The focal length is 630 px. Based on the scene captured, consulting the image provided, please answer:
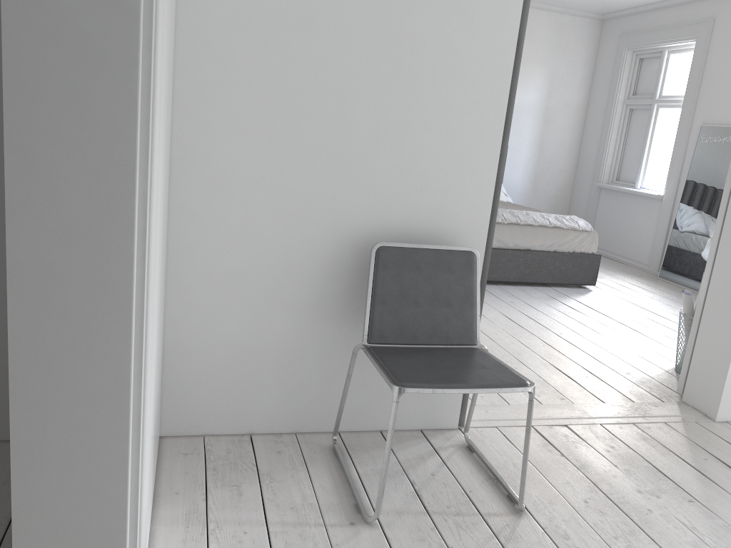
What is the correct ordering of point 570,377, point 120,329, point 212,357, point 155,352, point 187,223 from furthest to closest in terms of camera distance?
point 570,377, point 212,357, point 187,223, point 155,352, point 120,329

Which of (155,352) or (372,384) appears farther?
(372,384)

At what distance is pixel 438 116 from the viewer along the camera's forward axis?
231cm

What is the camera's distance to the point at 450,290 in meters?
2.32

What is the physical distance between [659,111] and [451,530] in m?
6.23

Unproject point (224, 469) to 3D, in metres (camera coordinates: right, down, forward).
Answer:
(-0.48, 0.68, 2.17)

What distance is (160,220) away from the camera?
1634mm

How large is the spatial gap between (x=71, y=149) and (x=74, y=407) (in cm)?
49

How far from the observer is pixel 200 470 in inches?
84.5

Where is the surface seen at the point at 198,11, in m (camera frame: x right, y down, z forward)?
(-0.53, -0.83, 2.02)

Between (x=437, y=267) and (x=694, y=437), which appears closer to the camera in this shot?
(x=437, y=267)

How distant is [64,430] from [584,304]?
4462 millimetres

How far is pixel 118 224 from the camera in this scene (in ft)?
3.75

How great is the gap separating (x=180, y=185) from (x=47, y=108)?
107 centimetres

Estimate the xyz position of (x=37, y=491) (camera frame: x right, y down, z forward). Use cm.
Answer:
(-63, 43, 123)

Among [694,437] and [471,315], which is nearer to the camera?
[471,315]

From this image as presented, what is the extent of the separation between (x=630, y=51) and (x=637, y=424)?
571 centimetres

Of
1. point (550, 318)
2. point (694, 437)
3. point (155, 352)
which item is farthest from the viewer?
point (550, 318)

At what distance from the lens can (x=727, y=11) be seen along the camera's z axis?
19.4 feet

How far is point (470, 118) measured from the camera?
2343 millimetres

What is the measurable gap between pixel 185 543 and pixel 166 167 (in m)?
1.08

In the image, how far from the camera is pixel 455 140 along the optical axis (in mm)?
2348

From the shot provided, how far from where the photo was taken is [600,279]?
6.07 meters
